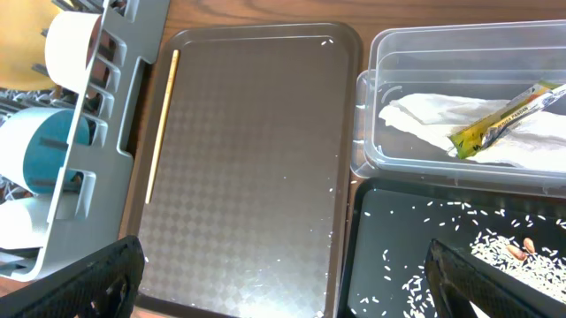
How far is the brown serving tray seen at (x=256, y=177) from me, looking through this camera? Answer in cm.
38.3 cm.
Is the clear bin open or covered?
Open at the top
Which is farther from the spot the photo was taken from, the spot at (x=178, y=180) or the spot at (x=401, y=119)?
The spot at (x=178, y=180).
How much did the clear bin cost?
The photo can't show what the clear bin cost.
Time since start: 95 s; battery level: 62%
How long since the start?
It has been 95 seconds since the start.
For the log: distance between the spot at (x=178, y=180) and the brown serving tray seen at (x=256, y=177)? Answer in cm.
11.8 cm.
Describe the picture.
Seen from above, a brown tray holding a thin wooden stick sits on a wooden surface beside a clear bin with white material and a shiny yellow-green item, a black surface scattered with white grains, and a grey rack holding round items.
